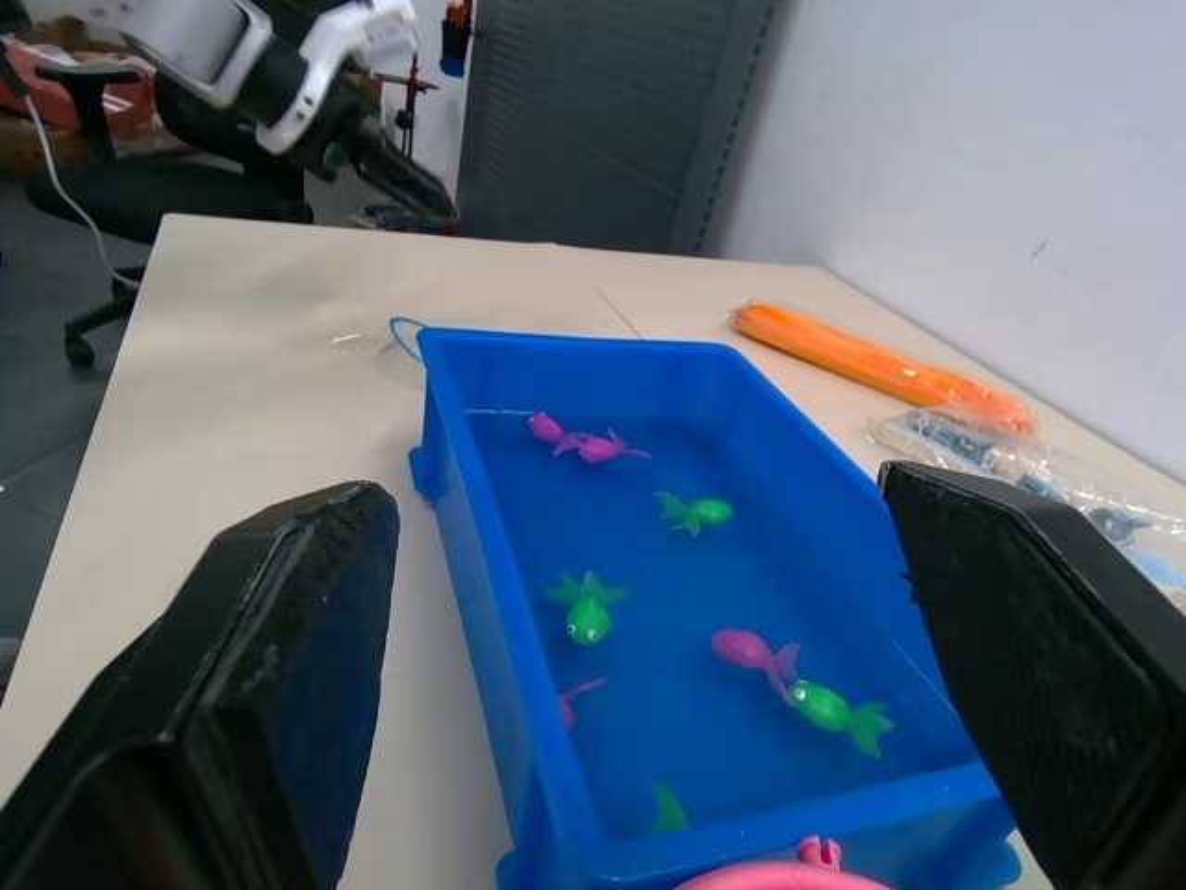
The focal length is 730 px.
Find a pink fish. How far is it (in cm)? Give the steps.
Pixel: (738, 648)
Opposite edges: (724, 628), (796, 675)
Size in pixels = √((796 - 724)² + (675 - 628)²) = 86 px
Physical size ≈ 3.5 cm
Depth = focal length × physical size / size in pixels = 730 × 3.5 / 86 = 29.7 cm
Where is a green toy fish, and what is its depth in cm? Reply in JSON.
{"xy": [586, 601], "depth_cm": 30.0}
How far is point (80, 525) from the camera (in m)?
0.313
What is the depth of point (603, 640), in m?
0.294
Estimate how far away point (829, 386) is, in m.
0.621
